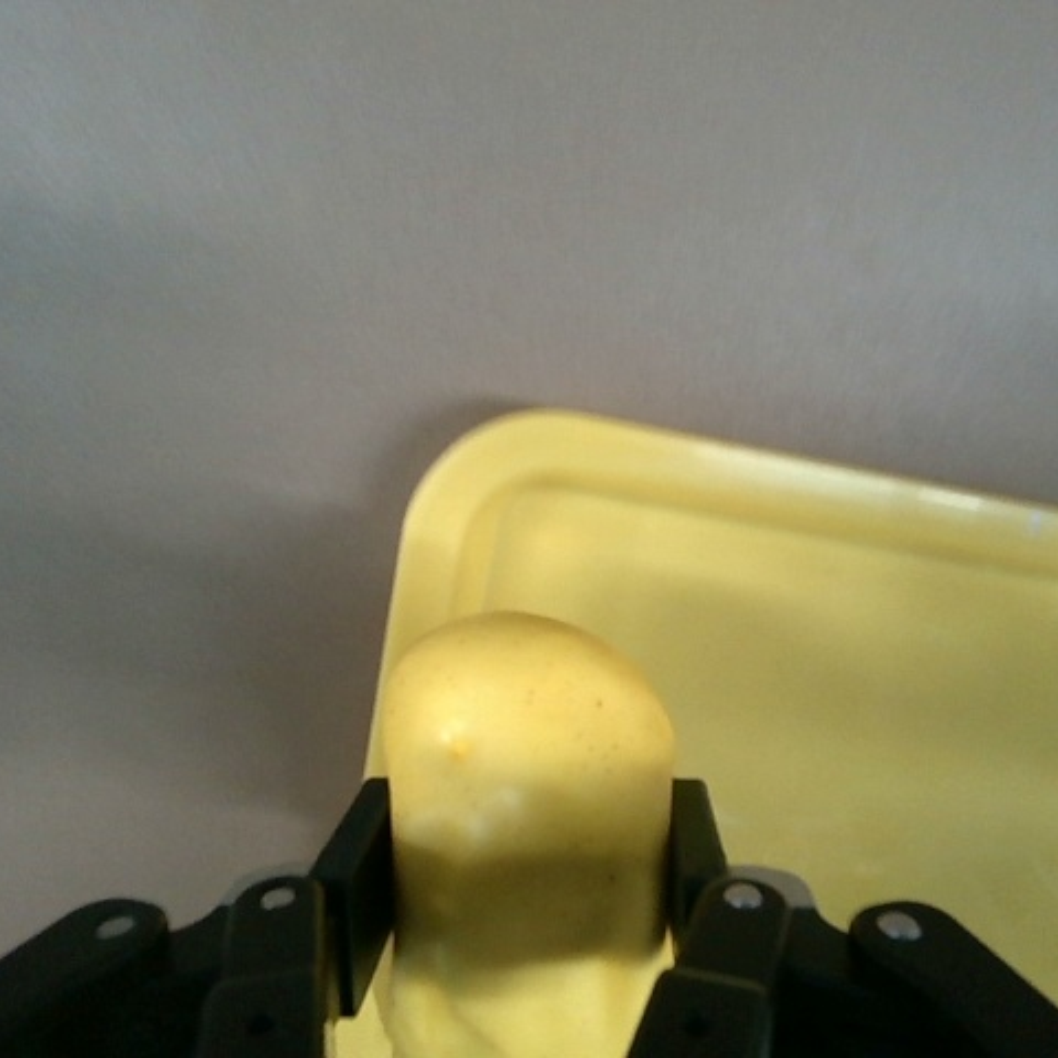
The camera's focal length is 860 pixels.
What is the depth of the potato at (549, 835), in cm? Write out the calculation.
True size ≈ 4.6 cm
Endpoints: (393, 835), (666, 835)
Size in pixels = 666 − 393 = 273 px
Distance = focal length × true size / size in pixels = 860 × 4.6 / 273 = 14.5 cm
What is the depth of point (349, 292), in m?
0.219
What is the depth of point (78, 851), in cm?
25.2
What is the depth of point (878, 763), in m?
0.260
